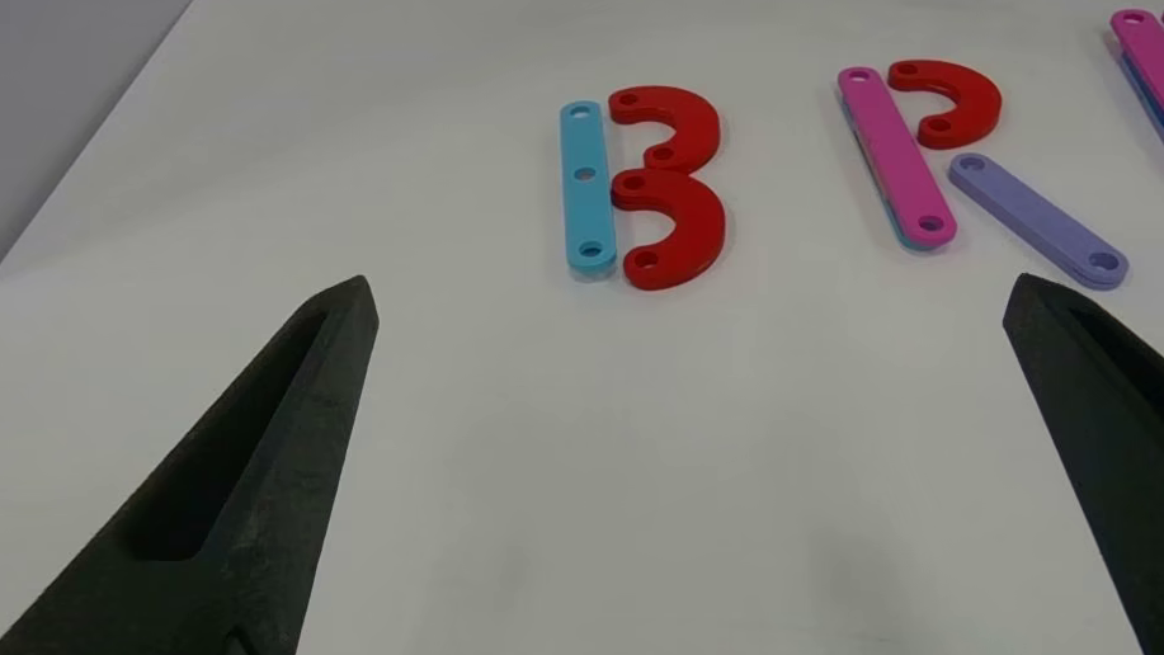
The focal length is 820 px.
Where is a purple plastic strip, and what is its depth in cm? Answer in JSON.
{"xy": [1089, 259], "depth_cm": 29.8}
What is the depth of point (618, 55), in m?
0.446
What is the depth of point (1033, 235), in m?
0.310
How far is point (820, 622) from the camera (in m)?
0.222
